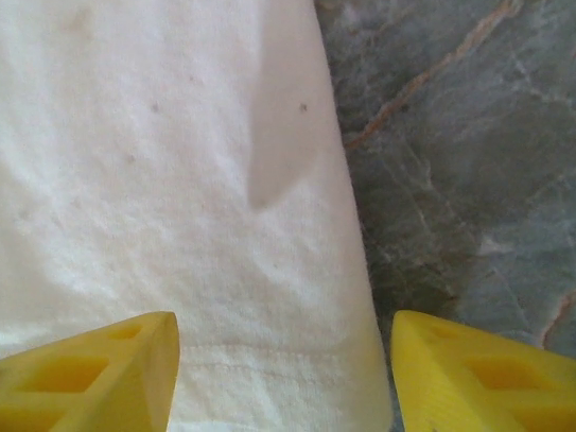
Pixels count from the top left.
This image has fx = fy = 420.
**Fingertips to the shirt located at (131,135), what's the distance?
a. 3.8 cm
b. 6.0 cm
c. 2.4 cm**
b. 6.0 cm

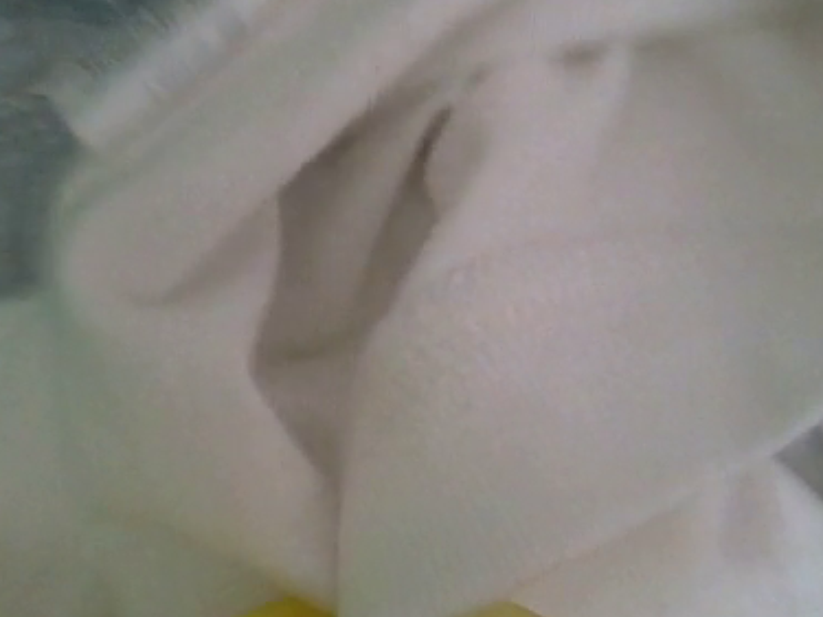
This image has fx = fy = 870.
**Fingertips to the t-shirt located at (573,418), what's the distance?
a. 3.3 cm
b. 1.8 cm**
a. 3.3 cm

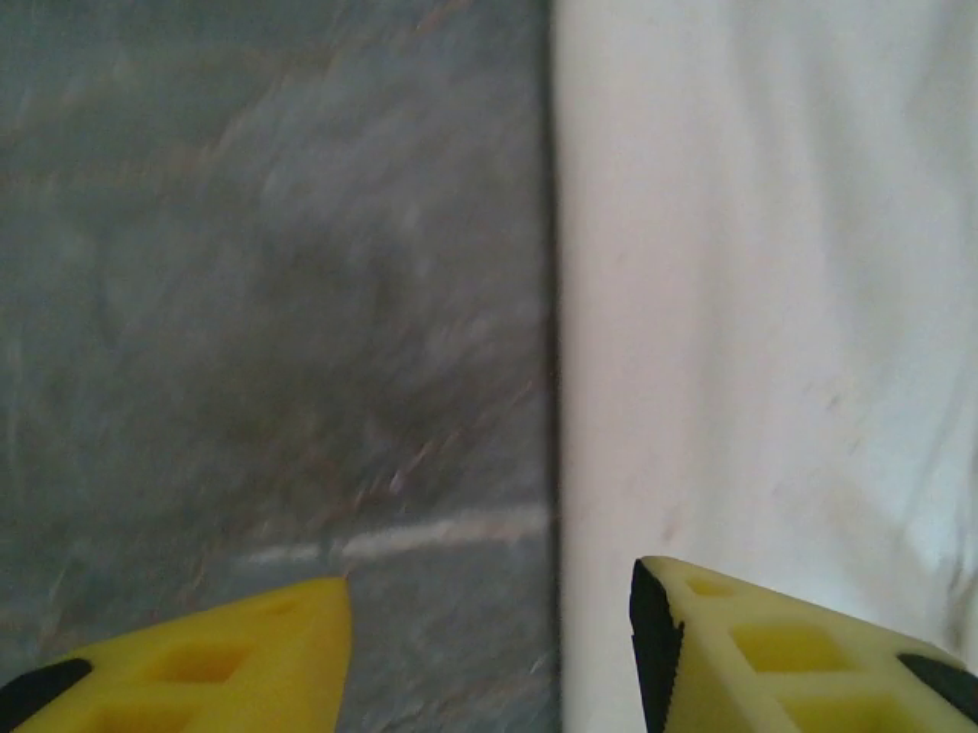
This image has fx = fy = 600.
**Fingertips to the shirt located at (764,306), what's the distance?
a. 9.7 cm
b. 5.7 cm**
a. 9.7 cm

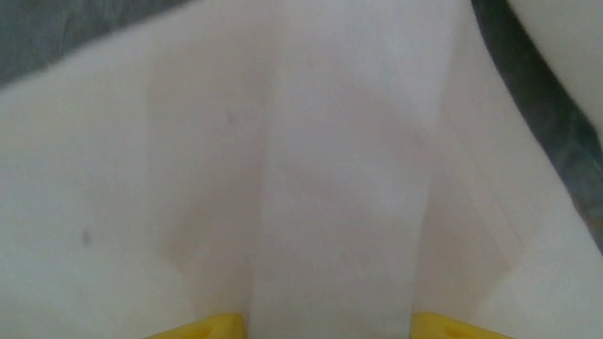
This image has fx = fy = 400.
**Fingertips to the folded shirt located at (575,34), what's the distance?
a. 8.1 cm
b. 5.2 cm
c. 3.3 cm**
a. 8.1 cm

